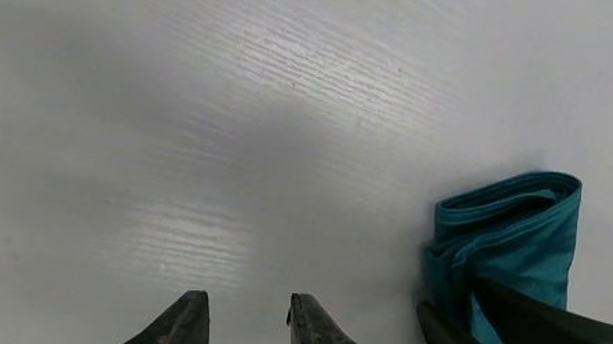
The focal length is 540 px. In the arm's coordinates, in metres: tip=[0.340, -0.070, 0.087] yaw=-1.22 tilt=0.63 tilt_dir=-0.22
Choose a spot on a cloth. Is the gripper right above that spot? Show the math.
Cloth: pixel (506, 231)
Going straight down, the gripper lands at: (184, 217)
Gap right in the image: about 0.155 m
Gap up in the image: about -0.022 m
Image right, in the arm's axes = (cos(yaw), sin(yaw)) = (cos(-1.22), sin(-1.22)) = (0.344, -0.939)
Image up, in the arm's axes = (-sin(yaw), cos(yaw)) = (0.939, 0.344)
Move = gap right * image right + gap up * image up = 0.155 * (0.344, -0.939) + (-0.022) * (0.939, 0.344) = (0.033, -0.153) m
Goal = tip + move = (0.340, -0.070) + (0.033, -0.153) = (0.373, -0.223) m
Length of the move = sqrt(0.033^2 + (-0.153)^2) = 0.157 m
Lined up (within 0.02 m)? 0.157 >= 0.02, so no
